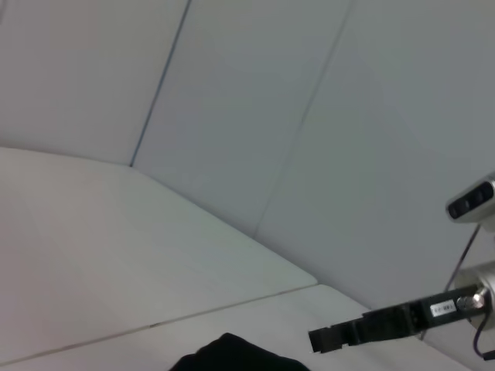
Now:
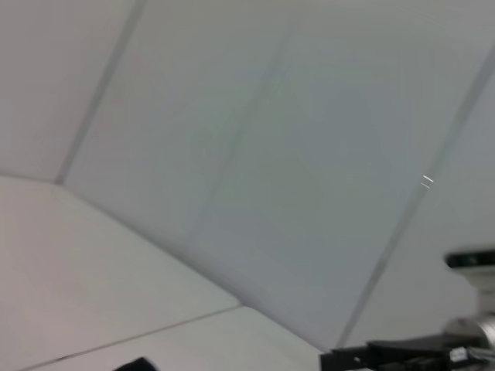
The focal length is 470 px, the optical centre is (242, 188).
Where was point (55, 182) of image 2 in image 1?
[128, 164]
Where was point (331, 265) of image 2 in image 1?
[414, 241]
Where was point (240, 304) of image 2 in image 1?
[317, 283]
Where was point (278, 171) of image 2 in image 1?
[354, 144]
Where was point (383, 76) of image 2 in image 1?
[469, 37]
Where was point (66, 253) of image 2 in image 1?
[146, 228]
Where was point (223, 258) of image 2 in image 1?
[296, 236]
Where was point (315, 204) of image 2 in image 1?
[394, 177]
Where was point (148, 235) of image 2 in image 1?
[219, 214]
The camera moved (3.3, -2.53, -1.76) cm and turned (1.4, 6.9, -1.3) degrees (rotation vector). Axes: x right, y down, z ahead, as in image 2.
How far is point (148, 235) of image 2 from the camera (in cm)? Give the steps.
Match in image 1: (219, 214)
Lens distortion: small
Without the rotation = (219, 214) rotated by (-1.4, -6.9, 1.3) degrees = (161, 225)
Shift in x = 161 - 148 = 13 px
Pixels from centre = 161 - 242 = -81 px
Depth = (focal length * move right - pixels from centre * move ahead) / shift = (470 * 3.3 - (-81) * (-1.76)) / 13 = (1551 - 142.56) / 13 = 1408.44 / 13 = 108.3 cm
